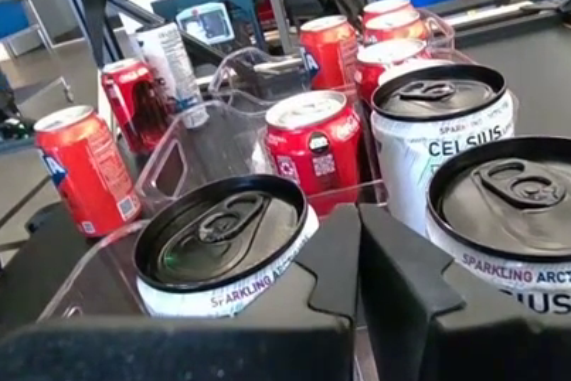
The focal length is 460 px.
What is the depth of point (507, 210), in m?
0.116
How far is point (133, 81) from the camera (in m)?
0.589
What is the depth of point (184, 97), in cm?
66.0
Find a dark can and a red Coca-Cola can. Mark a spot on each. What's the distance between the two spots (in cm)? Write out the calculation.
Dark can: pixel (218, 244), depth ~ 13.1 cm
Red Coca-Cola can: pixel (136, 101), depth ~ 60.0 cm
Difference in the image plane ~ 22.1 cm
Depth difference = 60.0 - 13.1 = 46.9 cm
Straight-line distance = sqrt(difference in the image plane**2 + depth difference**2) = sqrt(22.1**2 + 46.9**2) = 51.8 cm
